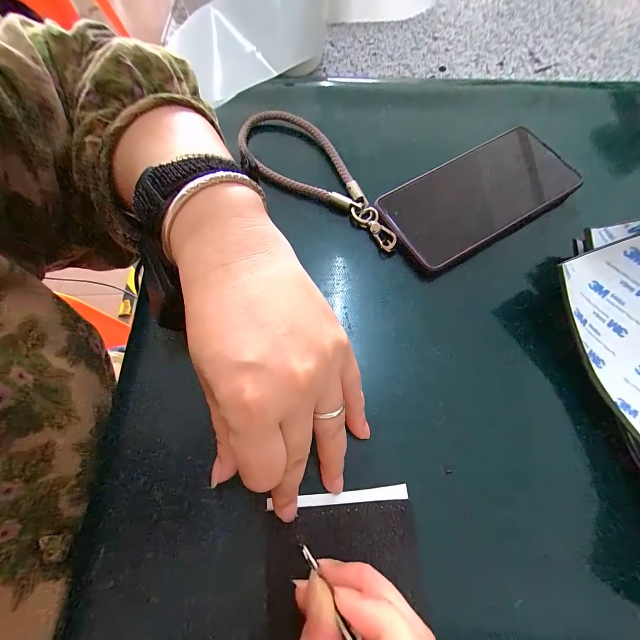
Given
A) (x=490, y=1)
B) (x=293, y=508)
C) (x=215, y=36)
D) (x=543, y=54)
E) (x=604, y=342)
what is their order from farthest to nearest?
(x=490, y=1)
(x=543, y=54)
(x=215, y=36)
(x=604, y=342)
(x=293, y=508)

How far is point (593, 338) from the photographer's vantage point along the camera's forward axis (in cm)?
19.8

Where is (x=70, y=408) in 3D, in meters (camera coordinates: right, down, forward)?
(-0.153, 0.055, 0.186)

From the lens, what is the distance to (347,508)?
182mm

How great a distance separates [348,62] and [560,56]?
0.268 metres

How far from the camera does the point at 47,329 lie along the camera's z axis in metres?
0.194

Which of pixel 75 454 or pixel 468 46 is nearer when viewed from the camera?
pixel 75 454

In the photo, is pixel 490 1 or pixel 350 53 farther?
pixel 490 1

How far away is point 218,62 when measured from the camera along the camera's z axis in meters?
0.335

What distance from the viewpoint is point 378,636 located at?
4.68 inches

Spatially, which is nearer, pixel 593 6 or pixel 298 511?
pixel 298 511

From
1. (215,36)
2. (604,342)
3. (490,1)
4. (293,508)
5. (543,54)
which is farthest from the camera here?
(490,1)

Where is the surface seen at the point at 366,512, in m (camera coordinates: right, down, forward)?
(0.028, 0.115, 0.181)

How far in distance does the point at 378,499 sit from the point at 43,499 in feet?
0.656

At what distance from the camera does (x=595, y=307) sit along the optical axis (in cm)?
20.4

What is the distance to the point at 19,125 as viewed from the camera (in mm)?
172

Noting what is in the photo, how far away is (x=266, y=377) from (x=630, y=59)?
601mm

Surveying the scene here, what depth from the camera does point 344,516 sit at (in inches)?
7.13

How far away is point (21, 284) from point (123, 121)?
0.114 meters

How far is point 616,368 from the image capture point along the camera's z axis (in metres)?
0.194

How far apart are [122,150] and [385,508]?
270 mm

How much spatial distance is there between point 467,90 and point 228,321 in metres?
0.336

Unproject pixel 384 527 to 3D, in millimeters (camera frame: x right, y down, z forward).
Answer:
(38, 123, 179)
